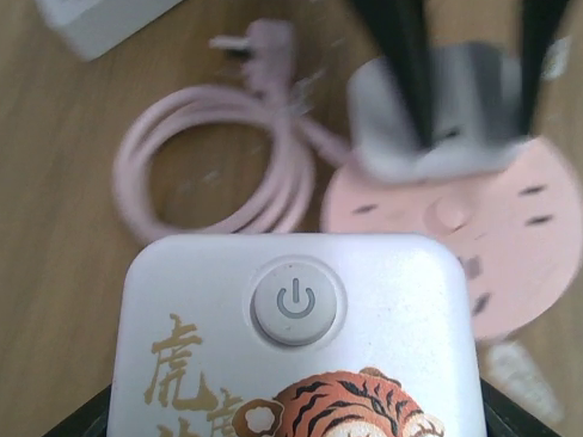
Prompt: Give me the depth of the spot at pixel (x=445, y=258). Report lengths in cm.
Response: 7.3 centimeters or so.

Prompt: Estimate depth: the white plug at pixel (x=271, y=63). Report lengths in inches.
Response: Close to 10.3 inches.

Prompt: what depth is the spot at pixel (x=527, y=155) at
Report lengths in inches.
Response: 7.3 inches, roughly.

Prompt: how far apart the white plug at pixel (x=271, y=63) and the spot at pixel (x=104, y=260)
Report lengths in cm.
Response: It comes to 14.1 centimeters.

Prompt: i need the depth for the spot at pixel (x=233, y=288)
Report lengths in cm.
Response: It's about 7.1 centimeters away.

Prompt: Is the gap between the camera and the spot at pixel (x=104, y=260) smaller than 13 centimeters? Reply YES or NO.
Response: NO

